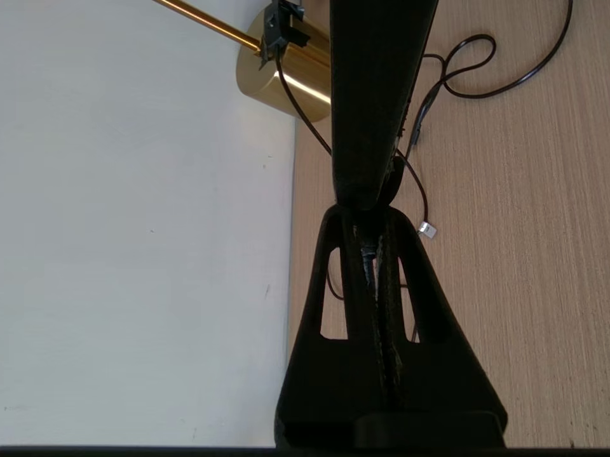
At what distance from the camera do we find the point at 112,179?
0.44 m

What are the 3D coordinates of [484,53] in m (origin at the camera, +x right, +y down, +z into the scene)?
(0.175, -0.171, 0.394)

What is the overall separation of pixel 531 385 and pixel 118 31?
0.54 meters

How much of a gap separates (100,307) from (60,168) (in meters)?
0.14

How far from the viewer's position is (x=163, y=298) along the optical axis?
1.469 feet

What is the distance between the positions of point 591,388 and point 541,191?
0.500 ft

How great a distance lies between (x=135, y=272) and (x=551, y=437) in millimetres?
399

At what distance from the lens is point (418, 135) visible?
43.7cm

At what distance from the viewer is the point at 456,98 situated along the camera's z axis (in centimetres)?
40.9

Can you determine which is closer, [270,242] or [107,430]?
[107,430]

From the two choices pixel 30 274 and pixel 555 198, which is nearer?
pixel 555 198

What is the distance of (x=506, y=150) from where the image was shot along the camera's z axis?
35.7cm

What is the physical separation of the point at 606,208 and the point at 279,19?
1.239 ft

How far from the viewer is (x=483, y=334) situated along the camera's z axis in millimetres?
341

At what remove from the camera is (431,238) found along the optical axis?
0.40 meters

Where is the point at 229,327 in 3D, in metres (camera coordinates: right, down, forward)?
(-0.089, 0.116, 0.490)

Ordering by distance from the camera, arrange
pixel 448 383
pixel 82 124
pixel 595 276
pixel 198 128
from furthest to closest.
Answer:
pixel 198 128, pixel 82 124, pixel 595 276, pixel 448 383

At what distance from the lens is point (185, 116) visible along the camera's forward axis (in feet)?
1.66

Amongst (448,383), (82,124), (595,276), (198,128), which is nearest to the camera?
(448,383)

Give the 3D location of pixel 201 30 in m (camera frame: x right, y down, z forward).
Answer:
(-0.133, -0.257, 0.544)

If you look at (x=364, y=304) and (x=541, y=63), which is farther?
(x=541, y=63)

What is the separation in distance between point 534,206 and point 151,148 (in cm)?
39.3

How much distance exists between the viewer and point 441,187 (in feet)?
1.32
